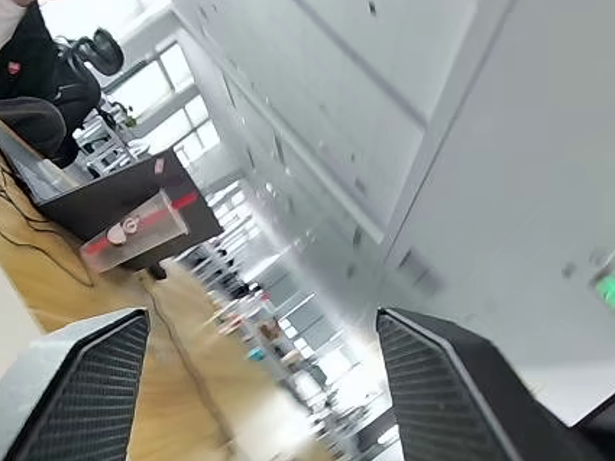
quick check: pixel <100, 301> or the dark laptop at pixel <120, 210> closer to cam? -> pixel <100, 301>
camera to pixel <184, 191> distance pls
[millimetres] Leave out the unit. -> 748
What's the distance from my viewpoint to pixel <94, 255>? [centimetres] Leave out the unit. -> 71.4
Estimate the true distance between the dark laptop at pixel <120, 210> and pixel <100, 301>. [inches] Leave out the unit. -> 6.8
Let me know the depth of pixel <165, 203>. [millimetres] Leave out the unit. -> 726
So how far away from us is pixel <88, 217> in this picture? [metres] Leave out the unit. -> 0.709
